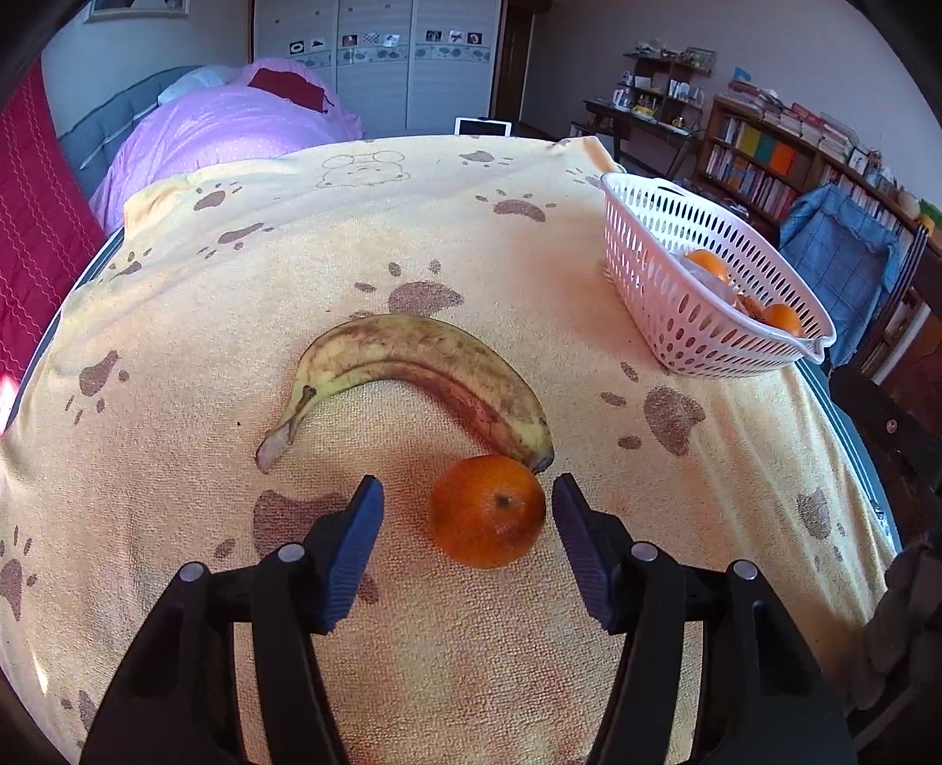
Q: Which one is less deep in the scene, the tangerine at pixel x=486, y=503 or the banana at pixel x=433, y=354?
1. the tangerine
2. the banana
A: 1
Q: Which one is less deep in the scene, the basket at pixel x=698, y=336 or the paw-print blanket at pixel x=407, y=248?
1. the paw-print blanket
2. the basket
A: 2
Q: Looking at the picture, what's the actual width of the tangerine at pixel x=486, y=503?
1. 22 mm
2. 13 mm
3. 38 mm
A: 3
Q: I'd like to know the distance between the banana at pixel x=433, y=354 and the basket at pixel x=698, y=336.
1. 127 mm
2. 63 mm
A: 1
